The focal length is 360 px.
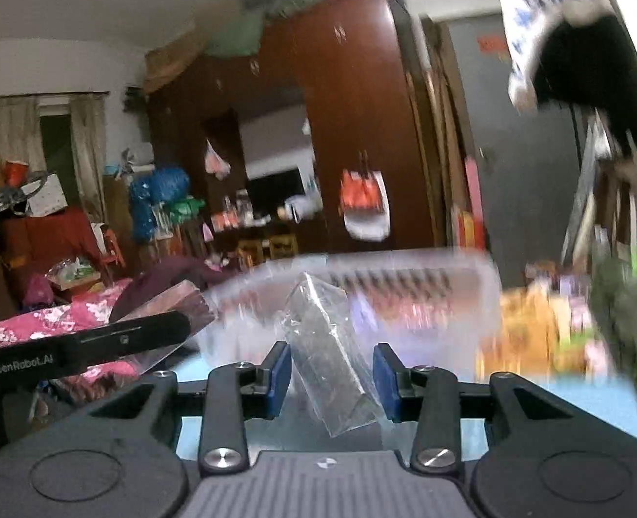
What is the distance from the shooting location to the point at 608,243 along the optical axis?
41.67 inches

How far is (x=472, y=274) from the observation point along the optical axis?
1.137 ft

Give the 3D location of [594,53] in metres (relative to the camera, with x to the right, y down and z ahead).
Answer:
(0.816, -0.625, 0.722)

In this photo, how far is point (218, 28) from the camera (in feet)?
8.728

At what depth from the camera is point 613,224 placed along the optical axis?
106.5cm

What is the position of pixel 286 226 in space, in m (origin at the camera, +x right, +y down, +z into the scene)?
(-0.246, -0.247, 2.791)

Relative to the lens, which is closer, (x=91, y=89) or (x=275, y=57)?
(x=275, y=57)

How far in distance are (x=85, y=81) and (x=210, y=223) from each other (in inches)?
86.91

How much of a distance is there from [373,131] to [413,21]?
1093mm

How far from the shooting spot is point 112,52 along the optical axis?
314.0 cm

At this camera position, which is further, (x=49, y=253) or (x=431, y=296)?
(x=49, y=253)

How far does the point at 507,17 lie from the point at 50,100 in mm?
3902

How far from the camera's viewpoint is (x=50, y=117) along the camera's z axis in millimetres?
2730

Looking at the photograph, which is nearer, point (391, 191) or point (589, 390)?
point (589, 390)

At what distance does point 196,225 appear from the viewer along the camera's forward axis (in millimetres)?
3064

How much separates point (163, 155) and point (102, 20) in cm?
166.3

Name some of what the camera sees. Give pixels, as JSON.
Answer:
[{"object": "clear plastic packet", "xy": [329, 354]}]

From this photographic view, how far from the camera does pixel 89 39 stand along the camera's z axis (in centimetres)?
283.9
